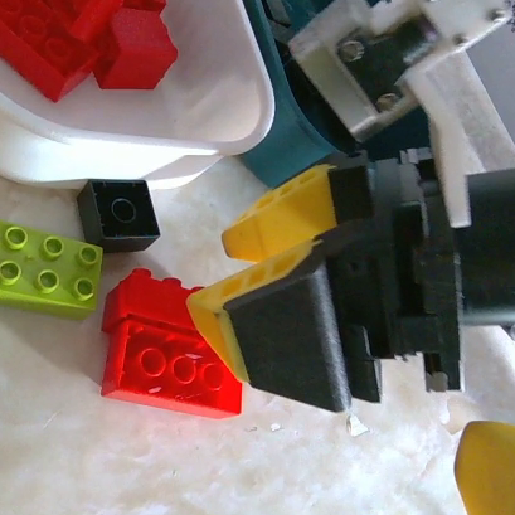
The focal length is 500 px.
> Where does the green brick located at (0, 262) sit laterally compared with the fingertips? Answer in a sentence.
Taken left-right from the claw, the green brick located at (0, 262) is located 3.4 inches left.
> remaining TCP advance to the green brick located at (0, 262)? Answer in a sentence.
For the fingertips to be even with the green brick located at (0, 262), the arm must advance 4.4 inches.
